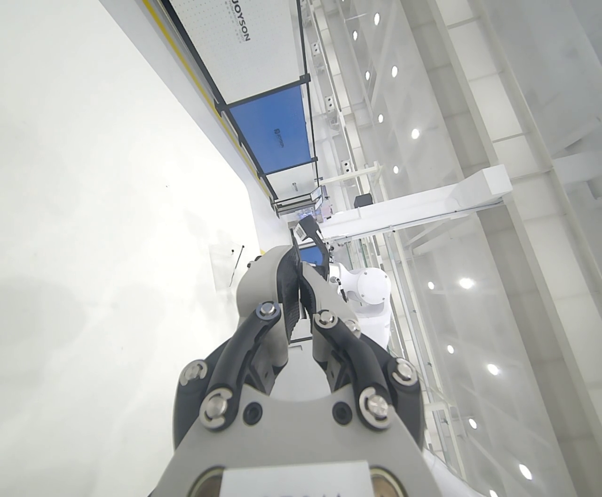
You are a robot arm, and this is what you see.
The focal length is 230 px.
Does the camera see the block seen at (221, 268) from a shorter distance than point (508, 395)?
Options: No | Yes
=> Yes
